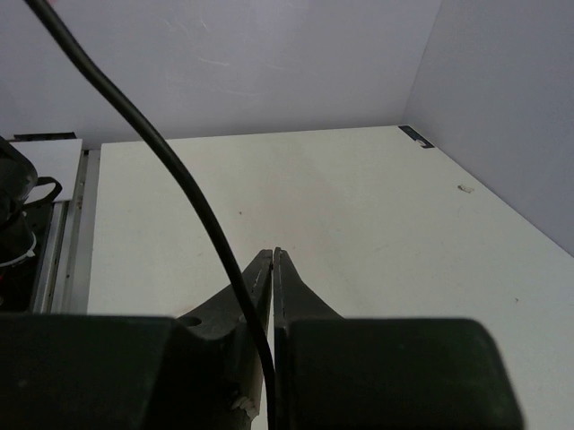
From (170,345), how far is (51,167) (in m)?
0.674

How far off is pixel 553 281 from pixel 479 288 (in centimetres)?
12.7

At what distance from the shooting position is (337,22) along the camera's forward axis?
2.255ft

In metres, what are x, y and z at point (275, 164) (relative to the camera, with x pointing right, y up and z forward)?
(-0.022, 0.106, 0.666)

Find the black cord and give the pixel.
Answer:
[171, 161]

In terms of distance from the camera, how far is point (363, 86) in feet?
2.630

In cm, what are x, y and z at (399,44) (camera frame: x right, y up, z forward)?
(24.6, 38.7, 76.4)

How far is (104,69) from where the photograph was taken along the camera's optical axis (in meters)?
0.604

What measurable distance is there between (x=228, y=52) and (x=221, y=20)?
0.056m

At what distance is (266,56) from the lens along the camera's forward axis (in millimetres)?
684

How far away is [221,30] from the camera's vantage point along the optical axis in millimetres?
626

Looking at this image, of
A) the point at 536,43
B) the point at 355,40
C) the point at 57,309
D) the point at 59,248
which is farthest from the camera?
the point at 355,40

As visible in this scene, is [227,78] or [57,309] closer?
[57,309]

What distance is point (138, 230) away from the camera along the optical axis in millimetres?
496

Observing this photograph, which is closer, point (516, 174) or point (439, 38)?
point (516, 174)

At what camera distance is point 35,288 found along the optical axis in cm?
40.1

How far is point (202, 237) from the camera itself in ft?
1.635

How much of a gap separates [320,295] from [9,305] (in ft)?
1.156
